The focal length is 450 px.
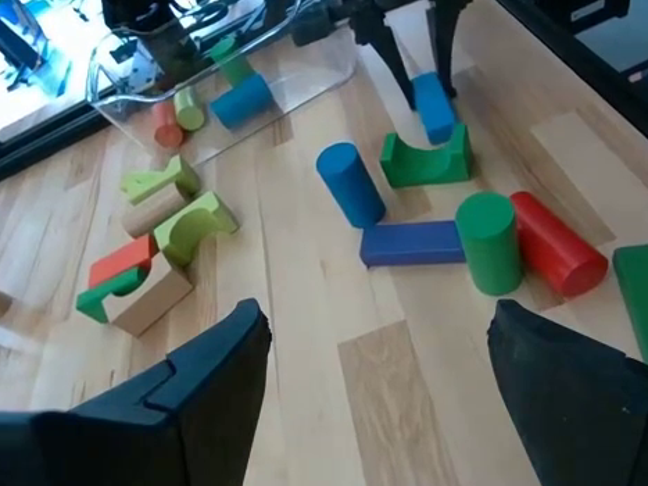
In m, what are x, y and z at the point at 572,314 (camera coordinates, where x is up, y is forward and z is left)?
(-0.038, 0.236, -0.133)

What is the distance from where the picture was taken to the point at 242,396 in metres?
0.083

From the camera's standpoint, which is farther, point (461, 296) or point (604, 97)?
point (604, 97)

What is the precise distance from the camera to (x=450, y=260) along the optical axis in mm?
280

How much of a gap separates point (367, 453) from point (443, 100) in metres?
0.266

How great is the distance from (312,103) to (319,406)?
12.05 inches

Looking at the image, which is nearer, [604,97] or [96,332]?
[604,97]

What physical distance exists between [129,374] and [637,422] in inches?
13.66

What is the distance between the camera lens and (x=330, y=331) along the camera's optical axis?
0.957ft

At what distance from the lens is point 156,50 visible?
551 millimetres

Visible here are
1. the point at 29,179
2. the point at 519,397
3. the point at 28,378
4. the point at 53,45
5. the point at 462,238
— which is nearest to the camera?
the point at 519,397

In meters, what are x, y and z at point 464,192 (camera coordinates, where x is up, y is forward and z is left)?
(0.036, 0.314, -0.099)

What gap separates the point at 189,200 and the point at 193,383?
379 mm

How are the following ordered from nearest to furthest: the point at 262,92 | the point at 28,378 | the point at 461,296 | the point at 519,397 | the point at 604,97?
1. the point at 519,397
2. the point at 461,296
3. the point at 604,97
4. the point at 28,378
5. the point at 262,92

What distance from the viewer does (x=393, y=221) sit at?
12.78 inches

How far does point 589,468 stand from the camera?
0.069m

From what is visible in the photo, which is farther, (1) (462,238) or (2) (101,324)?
(2) (101,324)

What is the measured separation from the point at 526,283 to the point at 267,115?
0.317m

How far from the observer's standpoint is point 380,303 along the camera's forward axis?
289 millimetres

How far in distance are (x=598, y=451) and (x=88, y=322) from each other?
1.356 feet

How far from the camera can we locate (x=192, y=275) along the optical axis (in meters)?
0.377

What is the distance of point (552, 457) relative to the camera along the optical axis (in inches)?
3.09

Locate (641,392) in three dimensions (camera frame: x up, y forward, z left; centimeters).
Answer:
(-2.1, 6.1, -4.5)
